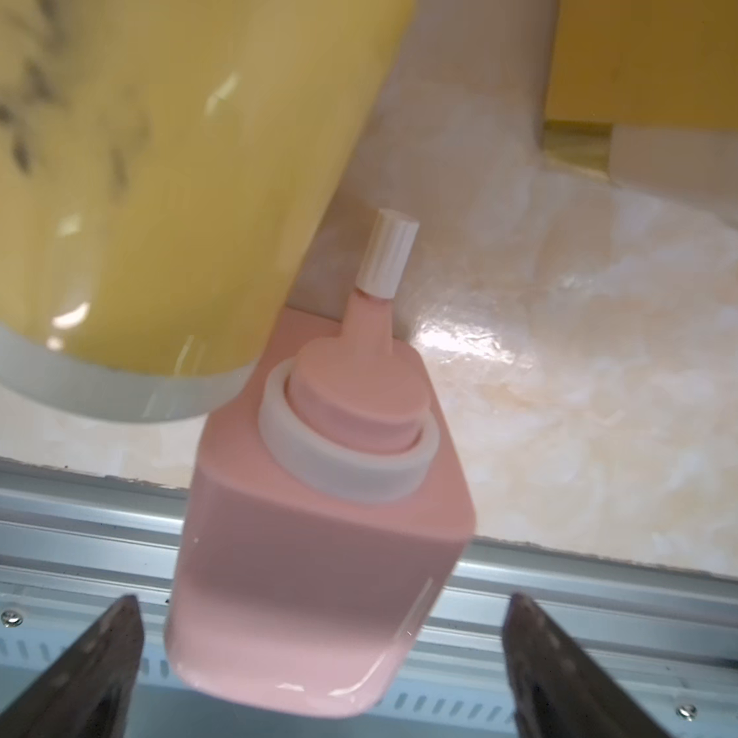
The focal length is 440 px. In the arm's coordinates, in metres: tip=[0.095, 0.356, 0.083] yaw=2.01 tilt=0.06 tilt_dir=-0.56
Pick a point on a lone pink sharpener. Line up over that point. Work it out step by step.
Lone pink sharpener: pixel (314, 544)
Where the gripper would land: (326, 626)
Gap right in the image ≈ -0.002 m
Gap up in the image ≈ 0.029 m
Image right, in the arm's axes = (cos(yaw), sin(yaw)) = (cos(2.01), sin(2.01)) = (-0.425, 0.905)
Image up, in the arm's axes = (-sin(yaw), cos(yaw)) = (-0.905, -0.425)
Move = gap right * image right + gap up * image up = -0.002 * (-0.425, 0.905) + 0.029 * (-0.905, -0.425) = (-0.025, -0.014) m
Target = tip + move = (0.095, 0.356) + (-0.025, -0.014) = (0.070, 0.342) m
Length of the move = sqrt((-0.025)^2 + (-0.014)^2) = 0.029 m
Already lined up (within 0.02 m)? 0.029 >= 0.02, so no
